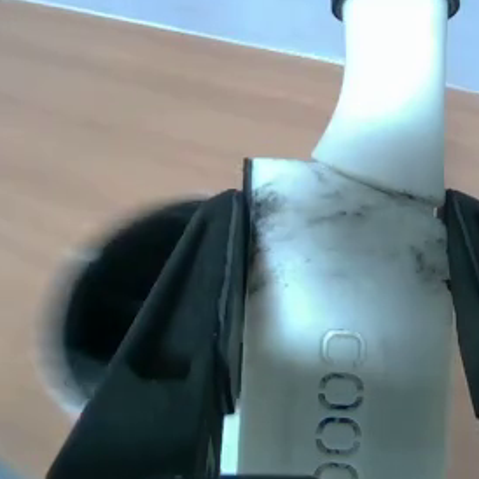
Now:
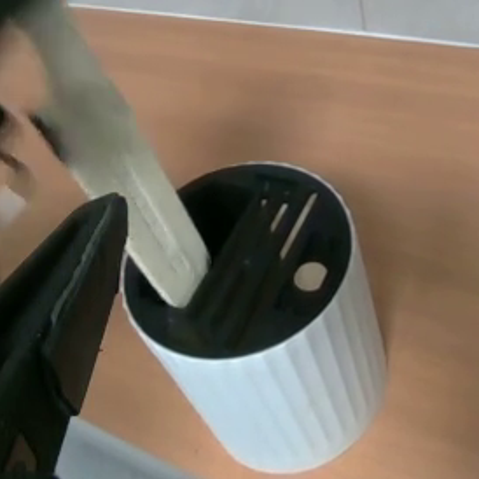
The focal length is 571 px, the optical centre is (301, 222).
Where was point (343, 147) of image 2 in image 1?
hidden
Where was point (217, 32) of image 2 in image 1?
[192, 51]
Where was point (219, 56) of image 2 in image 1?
[192, 76]
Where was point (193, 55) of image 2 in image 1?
[164, 72]
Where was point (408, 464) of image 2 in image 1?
out of view
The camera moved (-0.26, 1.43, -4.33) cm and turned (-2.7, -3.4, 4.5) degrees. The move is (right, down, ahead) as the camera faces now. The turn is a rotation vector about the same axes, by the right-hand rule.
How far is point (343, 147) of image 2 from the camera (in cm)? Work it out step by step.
In image 1: hidden, so can't triangulate
Estimated depth ≈ 71.2 cm
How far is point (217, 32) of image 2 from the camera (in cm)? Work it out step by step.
In image 1: (192, 51)
Lens distortion: small
With the camera's turn undone = (192, 51) rotated by (2.7, 3.4, -4.5) degrees = (211, 31)
Shift in x = 211 - 217 = -6 px, too small to triangulate
Estimated depth ≈ 88.3 cm
